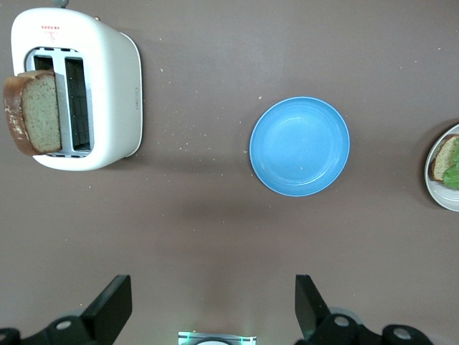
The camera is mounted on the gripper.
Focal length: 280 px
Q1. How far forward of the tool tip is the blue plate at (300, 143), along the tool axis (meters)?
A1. 0.41 meters.

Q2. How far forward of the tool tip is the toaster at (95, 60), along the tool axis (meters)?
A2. 0.23 meters.

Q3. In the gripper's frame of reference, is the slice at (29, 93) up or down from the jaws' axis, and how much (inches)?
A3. Up 6 inches.

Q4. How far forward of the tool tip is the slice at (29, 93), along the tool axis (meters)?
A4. 0.18 meters.

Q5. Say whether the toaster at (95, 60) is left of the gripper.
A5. Yes.

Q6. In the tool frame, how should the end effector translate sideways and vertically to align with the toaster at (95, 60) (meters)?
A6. Left 0.18 meters / up 0.20 meters.

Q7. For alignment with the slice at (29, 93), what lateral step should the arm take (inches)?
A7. Left 9 inches.

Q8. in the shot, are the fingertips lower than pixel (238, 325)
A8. No.

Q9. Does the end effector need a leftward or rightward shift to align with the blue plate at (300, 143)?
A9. Right.

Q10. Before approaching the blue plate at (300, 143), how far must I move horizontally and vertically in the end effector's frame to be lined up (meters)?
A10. Right 0.15 meters / up 0.09 meters.

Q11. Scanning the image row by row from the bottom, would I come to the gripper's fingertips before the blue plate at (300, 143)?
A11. Yes.

